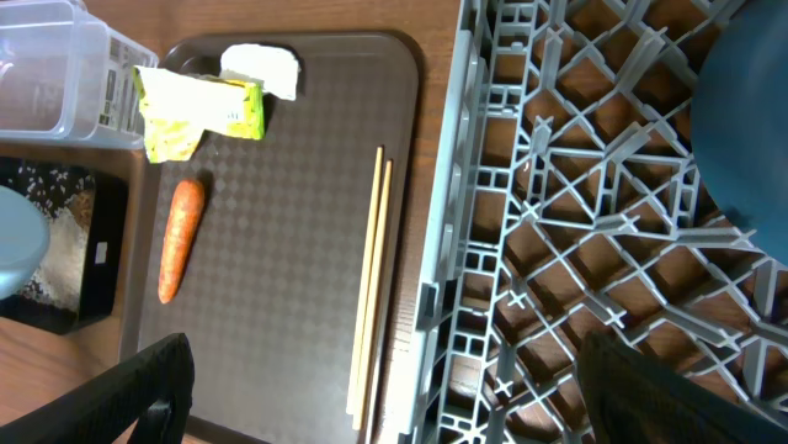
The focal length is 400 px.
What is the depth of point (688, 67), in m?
0.279
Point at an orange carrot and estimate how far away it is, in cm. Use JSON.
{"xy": [187, 207], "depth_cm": 39.8}
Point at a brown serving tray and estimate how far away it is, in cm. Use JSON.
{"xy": [261, 308], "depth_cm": 39.4}
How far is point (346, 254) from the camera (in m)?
0.368
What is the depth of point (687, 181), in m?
0.282
